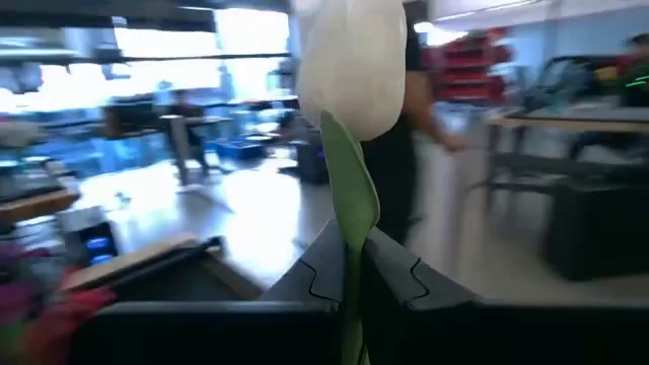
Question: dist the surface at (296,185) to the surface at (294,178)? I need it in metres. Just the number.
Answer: 0.2

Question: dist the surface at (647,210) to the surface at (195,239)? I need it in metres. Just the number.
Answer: 2.5

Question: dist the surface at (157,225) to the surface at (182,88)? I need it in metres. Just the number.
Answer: 1.8

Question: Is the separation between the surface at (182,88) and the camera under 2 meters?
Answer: no

